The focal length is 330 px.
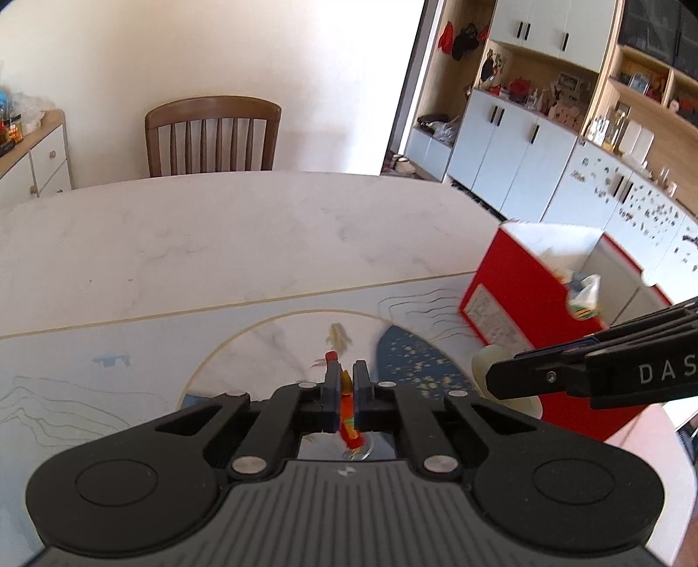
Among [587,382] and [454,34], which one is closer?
[587,382]

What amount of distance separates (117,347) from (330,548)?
26.4 cm

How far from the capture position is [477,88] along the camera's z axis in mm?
2080

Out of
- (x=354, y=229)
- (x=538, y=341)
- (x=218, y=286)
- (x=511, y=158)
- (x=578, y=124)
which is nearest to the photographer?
(x=538, y=341)

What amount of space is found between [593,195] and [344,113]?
152.6 centimetres

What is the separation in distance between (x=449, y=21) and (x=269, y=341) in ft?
10.809

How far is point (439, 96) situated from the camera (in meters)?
2.687

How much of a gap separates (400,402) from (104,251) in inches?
14.48

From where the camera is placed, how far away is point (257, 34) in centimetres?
80.7

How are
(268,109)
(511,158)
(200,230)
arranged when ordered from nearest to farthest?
(200,230), (268,109), (511,158)

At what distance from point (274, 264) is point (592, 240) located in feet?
1.487

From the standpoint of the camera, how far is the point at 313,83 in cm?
102.2

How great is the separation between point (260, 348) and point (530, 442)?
8.98 inches

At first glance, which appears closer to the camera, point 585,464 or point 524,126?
point 585,464

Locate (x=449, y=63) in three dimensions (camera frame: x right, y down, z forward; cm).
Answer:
(99.3, -218.1, 244.6)

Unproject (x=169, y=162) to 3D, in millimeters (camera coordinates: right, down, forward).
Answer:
(-595, -437, 927)

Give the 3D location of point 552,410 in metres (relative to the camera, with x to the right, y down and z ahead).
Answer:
(0.184, 0.106, 0.236)

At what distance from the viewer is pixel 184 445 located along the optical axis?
63mm

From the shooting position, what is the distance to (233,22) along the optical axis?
745 mm

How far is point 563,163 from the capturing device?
1615mm

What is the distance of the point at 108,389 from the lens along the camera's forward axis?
19.4cm

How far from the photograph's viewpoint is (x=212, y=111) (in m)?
0.878

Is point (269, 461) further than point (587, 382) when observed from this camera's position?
No
